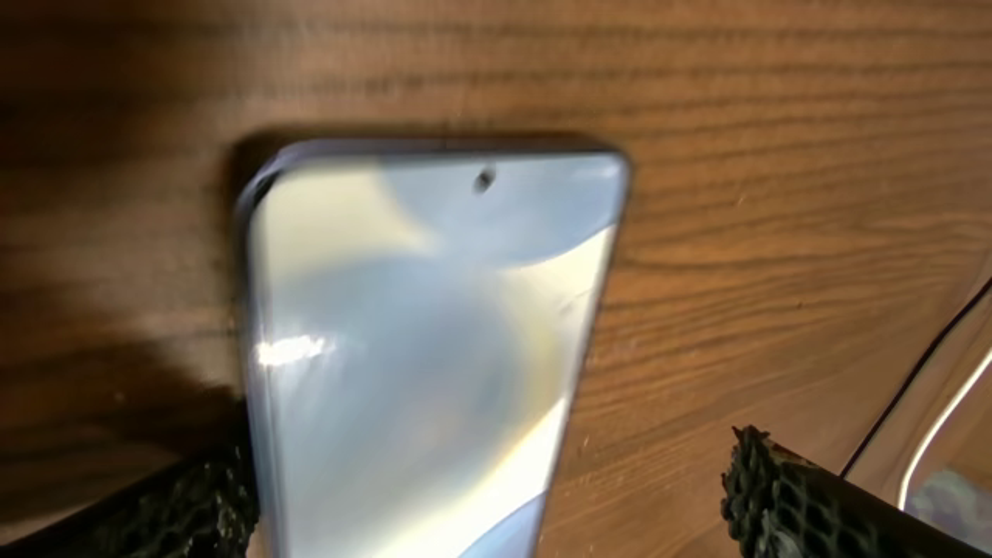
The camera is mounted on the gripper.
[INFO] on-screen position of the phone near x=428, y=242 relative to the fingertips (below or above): Above
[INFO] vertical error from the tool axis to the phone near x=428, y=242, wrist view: Up by 0.039 m
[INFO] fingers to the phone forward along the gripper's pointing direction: 0.012 m
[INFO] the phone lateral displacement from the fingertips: Left by 0.011 m
